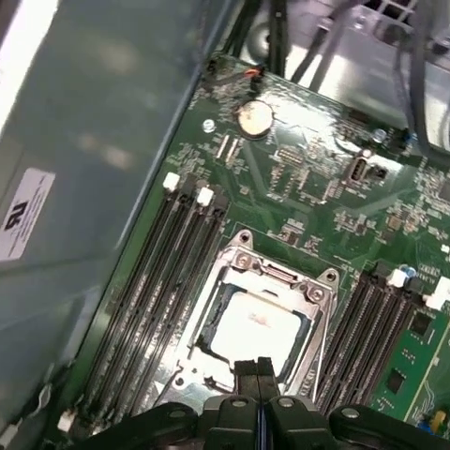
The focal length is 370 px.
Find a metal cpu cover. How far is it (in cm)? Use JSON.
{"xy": [259, 308], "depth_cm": 21.2}
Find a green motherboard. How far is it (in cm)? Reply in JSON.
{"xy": [327, 185], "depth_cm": 22.0}
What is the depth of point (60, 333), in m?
0.196
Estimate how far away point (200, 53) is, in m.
0.194
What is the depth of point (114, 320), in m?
0.219
